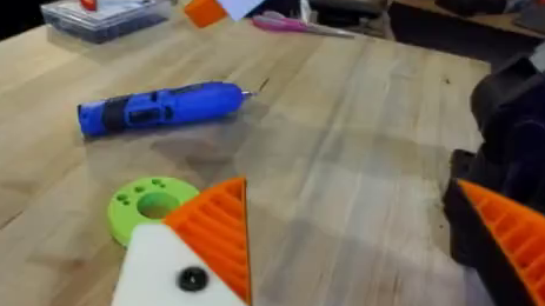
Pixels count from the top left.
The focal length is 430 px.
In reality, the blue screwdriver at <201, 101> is 1.7 inches wide.
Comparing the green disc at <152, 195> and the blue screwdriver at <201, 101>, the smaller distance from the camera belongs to the green disc.
